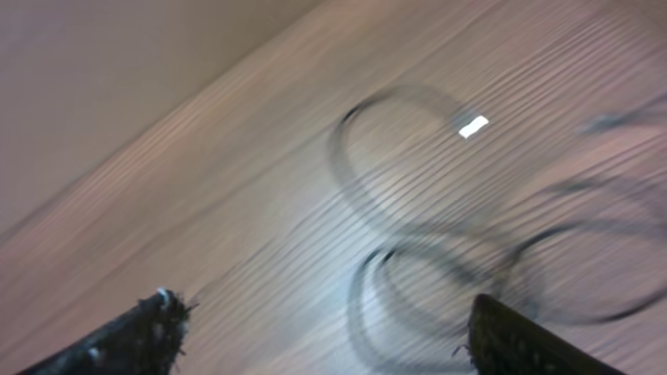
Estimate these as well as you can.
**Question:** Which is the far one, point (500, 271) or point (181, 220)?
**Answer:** point (181, 220)

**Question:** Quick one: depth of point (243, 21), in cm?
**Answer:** 46.0

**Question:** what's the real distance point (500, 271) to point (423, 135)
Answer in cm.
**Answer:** 18.0

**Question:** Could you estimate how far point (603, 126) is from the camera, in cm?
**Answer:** 37.8

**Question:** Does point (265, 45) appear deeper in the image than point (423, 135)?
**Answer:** yes

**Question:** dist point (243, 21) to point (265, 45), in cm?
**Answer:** 5.1

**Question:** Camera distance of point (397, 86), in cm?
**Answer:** 44.3

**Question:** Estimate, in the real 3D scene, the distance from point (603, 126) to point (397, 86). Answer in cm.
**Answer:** 23.9

